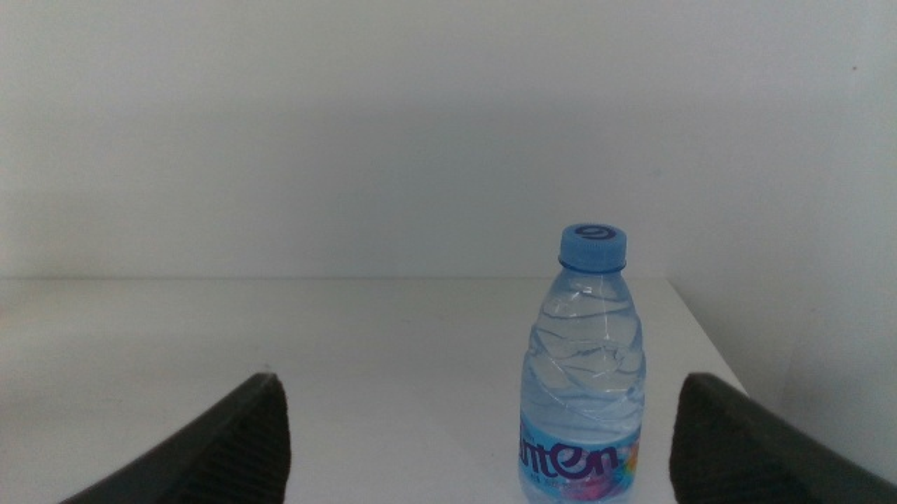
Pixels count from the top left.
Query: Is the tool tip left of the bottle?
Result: Yes.
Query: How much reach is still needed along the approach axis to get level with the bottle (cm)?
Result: About 16.9 centimeters.
